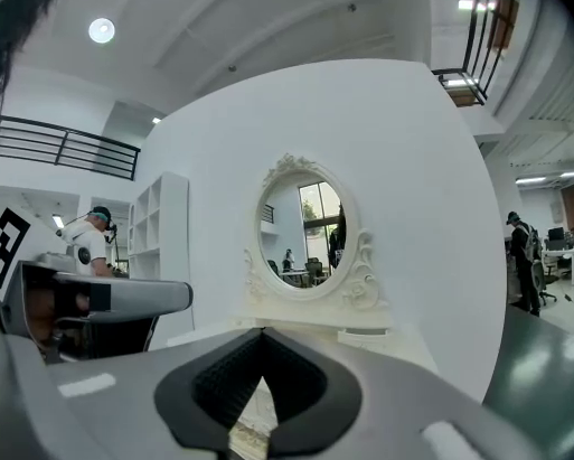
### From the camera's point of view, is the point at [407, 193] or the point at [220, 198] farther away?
the point at [220, 198]

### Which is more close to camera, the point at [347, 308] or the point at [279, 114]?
the point at [347, 308]

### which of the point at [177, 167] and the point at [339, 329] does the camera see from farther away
the point at [177, 167]

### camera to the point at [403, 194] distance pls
around 17.0 inches

